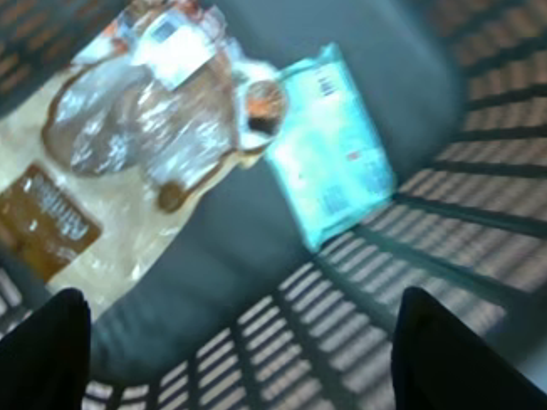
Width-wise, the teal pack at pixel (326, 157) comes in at 7.7 cm.
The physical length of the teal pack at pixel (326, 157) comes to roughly 12.3 cm.
